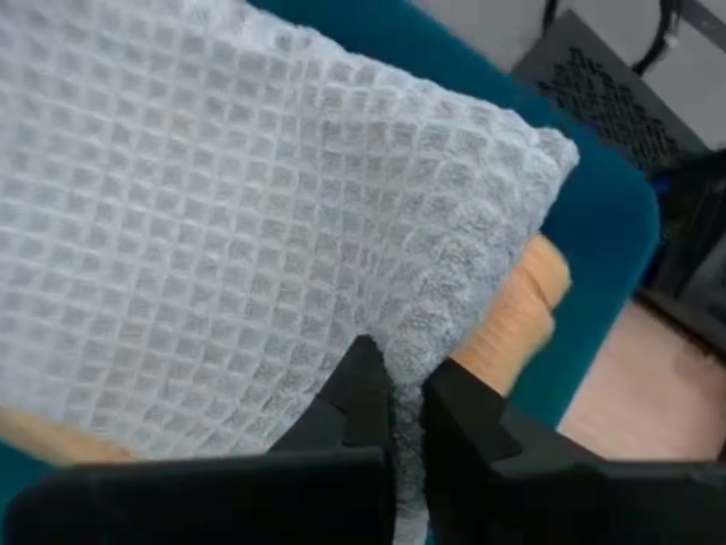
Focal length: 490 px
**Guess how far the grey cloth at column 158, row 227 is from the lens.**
roughly 0.137 m

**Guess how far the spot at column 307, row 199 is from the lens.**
roughly 0.134 m

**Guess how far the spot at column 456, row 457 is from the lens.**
roughly 0.069 m

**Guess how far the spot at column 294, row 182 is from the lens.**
roughly 0.135 m

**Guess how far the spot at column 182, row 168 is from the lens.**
roughly 0.138 m

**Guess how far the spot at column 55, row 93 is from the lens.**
roughly 0.132 m

